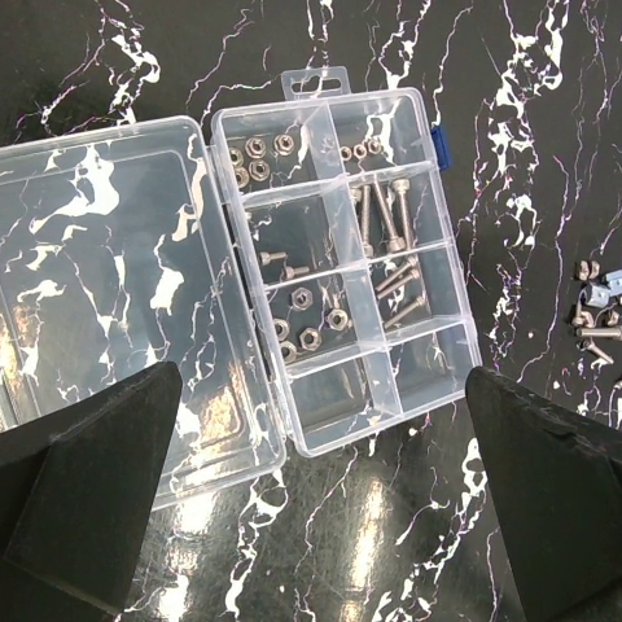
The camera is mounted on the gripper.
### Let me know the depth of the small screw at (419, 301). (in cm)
35.6 centimetres.

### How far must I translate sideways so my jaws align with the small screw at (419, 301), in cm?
6.4 centimetres to the right.

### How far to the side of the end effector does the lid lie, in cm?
13.4 centimetres to the left.

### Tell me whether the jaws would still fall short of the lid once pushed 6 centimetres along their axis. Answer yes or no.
Yes.

